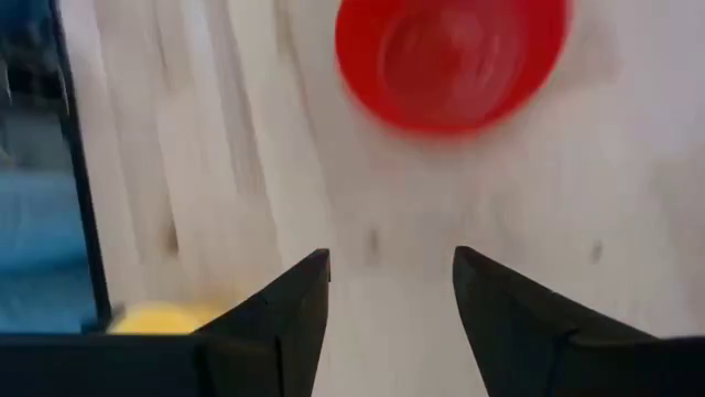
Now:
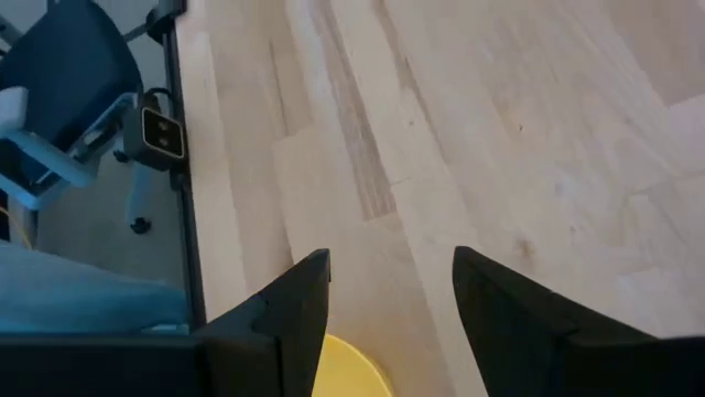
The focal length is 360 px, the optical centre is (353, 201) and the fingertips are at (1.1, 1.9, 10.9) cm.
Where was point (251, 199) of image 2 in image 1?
[138, 161]
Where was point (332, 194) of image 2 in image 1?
[211, 166]
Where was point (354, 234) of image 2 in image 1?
[229, 208]
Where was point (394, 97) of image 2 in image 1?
[272, 70]
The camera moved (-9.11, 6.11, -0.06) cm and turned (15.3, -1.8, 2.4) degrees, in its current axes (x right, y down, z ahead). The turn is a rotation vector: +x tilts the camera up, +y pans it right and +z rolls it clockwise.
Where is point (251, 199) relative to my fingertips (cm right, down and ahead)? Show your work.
In image 1: (138, 161)
Lens distortion: small
With the camera's turn undone = (138, 161) rotated by (-15.3, 1.8, -2.4) degrees = (152, 266)
Disparity in x = 152 − 251 = -99 px
Pixels from centre = 152 − 353 = -201 px
Depth = (focal length × move right − pixels from centre × move ahead) / disparity = (360 × (-9.11) − (-201) × (-0.06)) / (-99) = (-3279.6 − 12.06) / (-99) = -3291.66 / (-99) = 33.2 cm
Right of the camera = (x − centre x) × depth / focal length = (251 − 353) × 33.2 / 360 = -9.4 cm
Down from the camera = (y − centre y) × depth / focal length = (199 − 201) × 33.2 / 360 = -0.2 cm
From the fingertips = (right, down, depth) − fingertips = (-9.4, -0.2, 33.2) − (1.1, 1.9, 10.9) = (-10.5, -2.1, 22.3) cm
Between the fingers? no
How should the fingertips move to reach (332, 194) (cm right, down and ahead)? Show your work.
In image 1: (211, 166)
Lens distortion: small
With the camera's turn undone = (211, 166) rotated by (-15.3, 1.8, -2.4) degrees = (223, 268)
Disparity in x = 223 − 332 = -109 px
Pixels from centre = 223 − 353 = -130 px
Depth = (focal length × move right − pixels from centre × move ahead) / disparity = (360 × (-9.11) − (-130) × (-0.06)) / (-109) = (-3279.6 − 7.8) / (-109) = -3287.4 / (-109) = 30.2 cm
Right of the camera = (x − centre x) × depth / focal length = (332 − 353) × 30.2 / 360 = -1.8 cm
Down from the camera = (y − centre y) × depth / focal length = (194 − 201) × 30.2 / 360 = -0.6 cm
From the fingertips = (right, down, depth) − fingertips = (-1.8, -0.6, 30.2) − (1.1, 1.9, 10.9) = (-2.9, -2.5, 19.3) cm
Between the fingers? no
